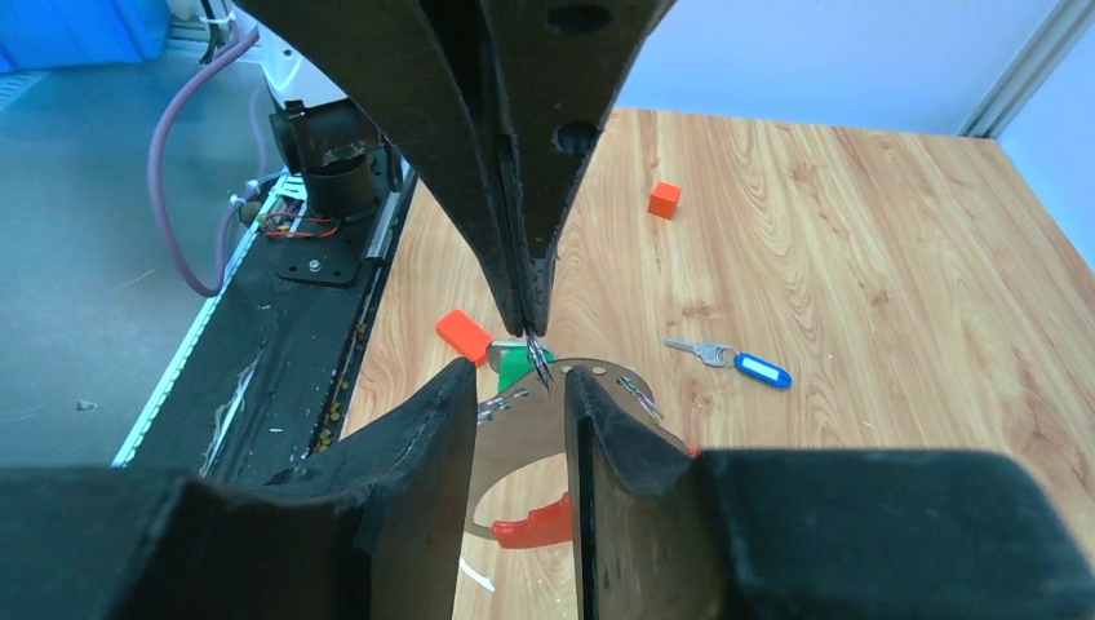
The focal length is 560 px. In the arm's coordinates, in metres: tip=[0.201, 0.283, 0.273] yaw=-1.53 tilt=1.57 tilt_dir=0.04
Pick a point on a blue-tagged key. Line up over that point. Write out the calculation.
Blue-tagged key: at (750, 364)
Going straight down, the gripper lands at: (519, 373)
Error right in the image ≈ 0.203 m
Error up in the image ≈ 0.176 m
Image right, in the arm's axes = (cos(yaw), sin(yaw)) = (cos(-1.53), sin(-1.53)) = (0.041, -0.999)
Image up, in the arm's axes = (-sin(yaw), cos(yaw)) = (0.999, 0.041)
Move = error right × image right + error up × image up = 0.203 × (0.041, -0.999) + 0.176 × (0.999, 0.041) = (0.184, -0.196) m
New position = tip + move = (0.201, 0.283) + (0.184, -0.196) = (0.385, 0.087) m
Distance to move = √(0.184² + (-0.196)²) = 0.269 m
Already lined up (within 0.02 m)? 0.269 ≥ 0.02, so no
